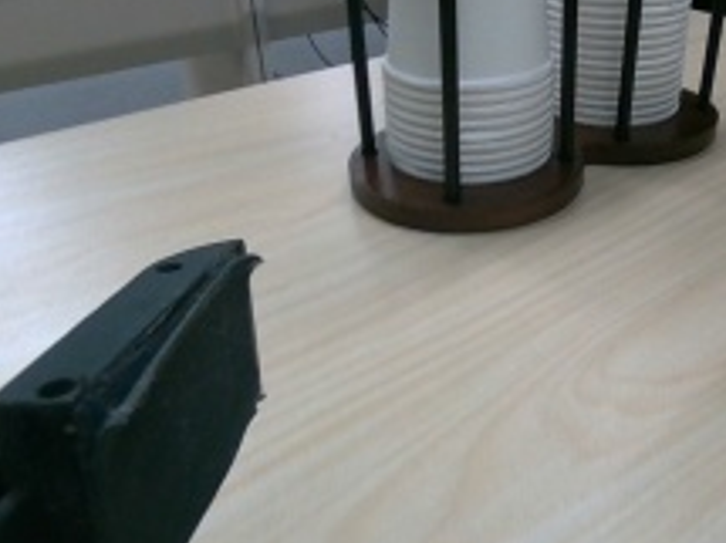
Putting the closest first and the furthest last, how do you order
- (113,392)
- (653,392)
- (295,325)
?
(113,392) → (653,392) → (295,325)

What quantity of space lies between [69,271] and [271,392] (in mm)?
115

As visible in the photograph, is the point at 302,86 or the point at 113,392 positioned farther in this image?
the point at 302,86

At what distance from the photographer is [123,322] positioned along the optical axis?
0.262 feet

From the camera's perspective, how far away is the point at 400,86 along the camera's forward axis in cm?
29.9

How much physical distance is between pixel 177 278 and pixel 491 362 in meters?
0.150

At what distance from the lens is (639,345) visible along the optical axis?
22.3 cm

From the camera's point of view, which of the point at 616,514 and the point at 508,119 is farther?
the point at 508,119

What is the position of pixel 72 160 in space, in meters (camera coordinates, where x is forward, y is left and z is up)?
(0.391, 0.141, 0.056)

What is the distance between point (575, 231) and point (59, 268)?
0.198 meters

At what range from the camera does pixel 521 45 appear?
27.8cm

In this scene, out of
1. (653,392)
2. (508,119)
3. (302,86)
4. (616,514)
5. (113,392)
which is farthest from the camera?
(302,86)

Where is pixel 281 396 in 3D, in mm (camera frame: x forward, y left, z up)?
(222, 22, -36)

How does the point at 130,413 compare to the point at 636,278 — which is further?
the point at 636,278

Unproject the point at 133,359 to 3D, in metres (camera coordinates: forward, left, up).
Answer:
(0.075, 0.021, -0.008)

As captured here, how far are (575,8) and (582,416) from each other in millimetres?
171

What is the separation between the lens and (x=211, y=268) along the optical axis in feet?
0.300

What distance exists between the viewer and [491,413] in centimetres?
20.6

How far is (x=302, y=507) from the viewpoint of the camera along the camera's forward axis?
0.187m

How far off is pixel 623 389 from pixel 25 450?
17.5 centimetres

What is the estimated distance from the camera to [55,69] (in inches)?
61.73

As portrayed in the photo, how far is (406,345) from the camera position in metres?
0.236
